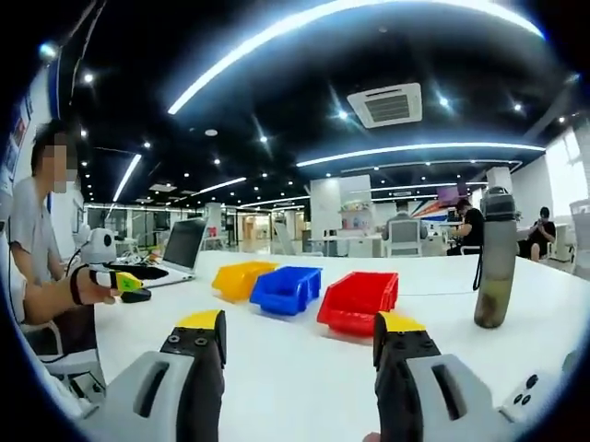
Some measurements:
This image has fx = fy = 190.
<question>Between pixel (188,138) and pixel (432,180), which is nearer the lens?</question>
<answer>Pixel (188,138).</answer>
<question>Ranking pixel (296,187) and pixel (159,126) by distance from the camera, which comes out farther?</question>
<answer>Pixel (296,187).</answer>
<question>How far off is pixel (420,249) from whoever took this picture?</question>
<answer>7.1 ft.</answer>
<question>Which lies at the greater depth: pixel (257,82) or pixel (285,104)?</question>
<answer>Pixel (285,104).</answer>
